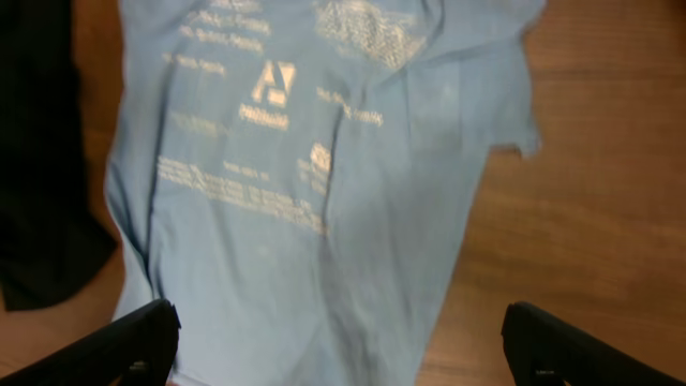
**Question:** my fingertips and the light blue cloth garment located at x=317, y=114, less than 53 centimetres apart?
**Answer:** Yes.

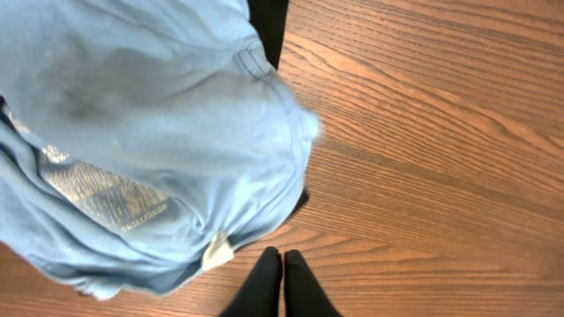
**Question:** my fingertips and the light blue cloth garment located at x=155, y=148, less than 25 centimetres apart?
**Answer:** Yes.

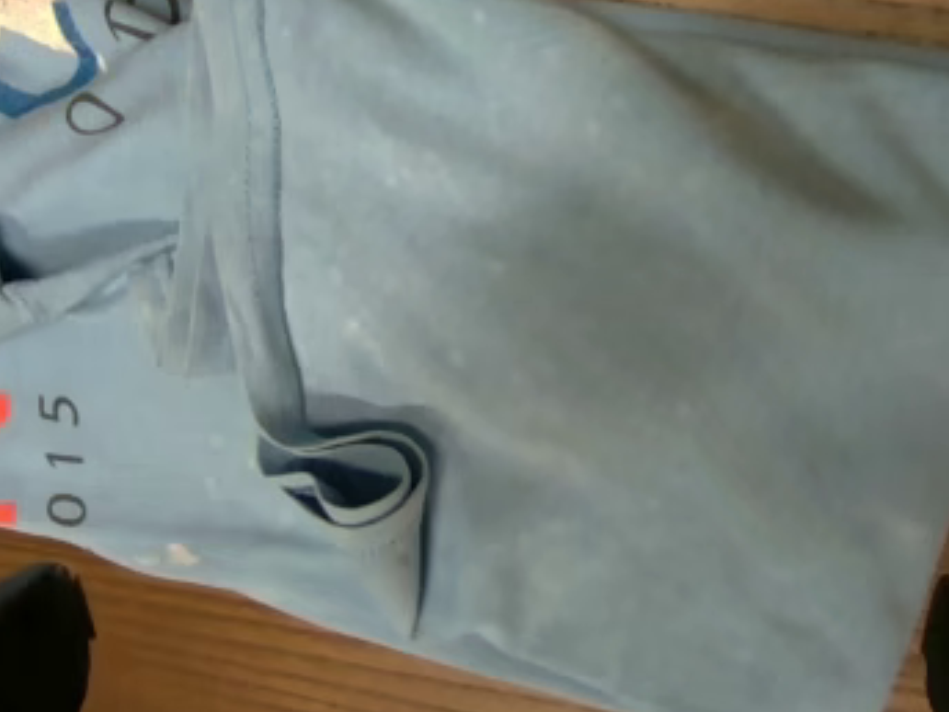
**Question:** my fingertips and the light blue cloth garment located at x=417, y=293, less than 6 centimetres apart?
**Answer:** No.

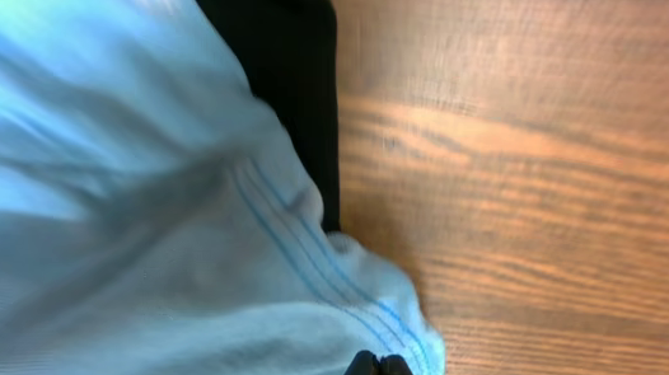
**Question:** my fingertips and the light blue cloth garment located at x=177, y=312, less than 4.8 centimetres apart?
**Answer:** No.

